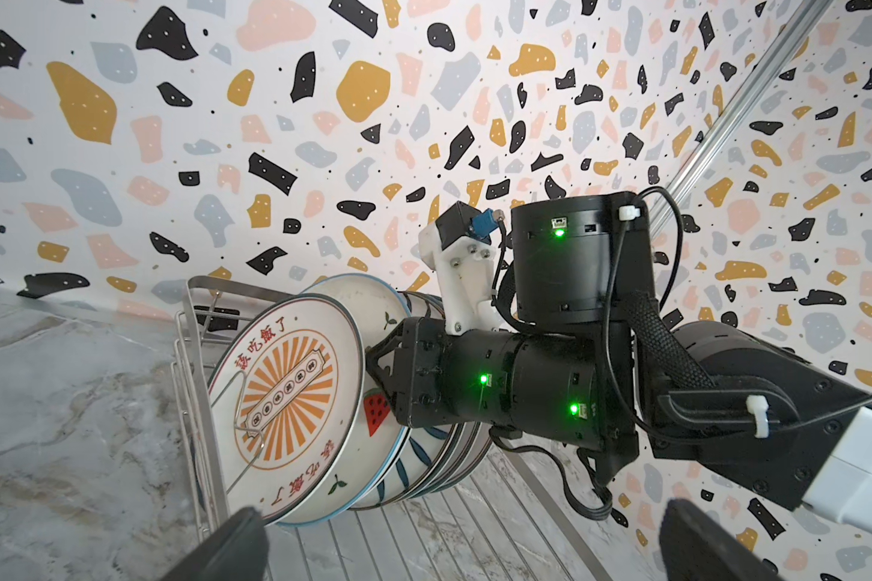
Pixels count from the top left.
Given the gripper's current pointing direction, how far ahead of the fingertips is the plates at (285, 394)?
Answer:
21.7 cm
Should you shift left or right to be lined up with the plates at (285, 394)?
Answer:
Left
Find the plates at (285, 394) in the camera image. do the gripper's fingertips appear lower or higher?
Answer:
Lower
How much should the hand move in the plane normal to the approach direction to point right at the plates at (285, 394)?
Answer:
14.9 cm to the left, 13.5 cm down
